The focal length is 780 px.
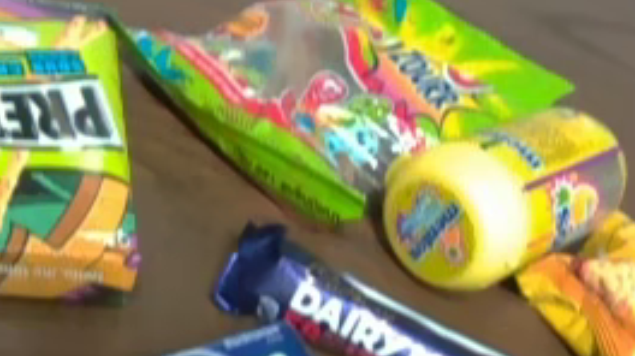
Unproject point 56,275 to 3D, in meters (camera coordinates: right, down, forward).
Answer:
(-0.084, 0.031, 0.240)

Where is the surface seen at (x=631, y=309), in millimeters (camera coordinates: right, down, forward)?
(108, 47, 298)

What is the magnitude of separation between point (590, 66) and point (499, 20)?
0.059 meters

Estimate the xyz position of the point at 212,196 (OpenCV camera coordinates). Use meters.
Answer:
(-0.043, 0.007, 0.316)

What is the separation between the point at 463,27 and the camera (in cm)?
41.4

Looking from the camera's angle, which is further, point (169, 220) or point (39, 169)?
point (169, 220)

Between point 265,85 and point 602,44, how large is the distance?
28.1 cm

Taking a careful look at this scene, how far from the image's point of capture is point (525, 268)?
32.1 cm

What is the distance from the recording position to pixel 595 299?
0.303 metres

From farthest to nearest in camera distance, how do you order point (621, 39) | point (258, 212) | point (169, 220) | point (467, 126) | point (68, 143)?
point (621, 39) > point (467, 126) > point (258, 212) > point (169, 220) > point (68, 143)

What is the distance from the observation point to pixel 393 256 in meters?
0.327

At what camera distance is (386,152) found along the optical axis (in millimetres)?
334

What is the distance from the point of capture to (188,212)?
1.001ft

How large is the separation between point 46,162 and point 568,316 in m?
0.200

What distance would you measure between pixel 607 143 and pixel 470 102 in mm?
60

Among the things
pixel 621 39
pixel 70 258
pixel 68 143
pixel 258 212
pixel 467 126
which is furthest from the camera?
pixel 621 39

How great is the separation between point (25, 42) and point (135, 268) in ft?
0.358

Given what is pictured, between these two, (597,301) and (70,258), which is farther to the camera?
(597,301)

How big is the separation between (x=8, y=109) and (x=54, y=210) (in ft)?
0.161

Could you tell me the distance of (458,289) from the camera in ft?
1.069

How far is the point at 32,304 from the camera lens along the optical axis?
249mm

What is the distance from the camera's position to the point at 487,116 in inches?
14.23

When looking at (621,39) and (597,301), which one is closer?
(597,301)
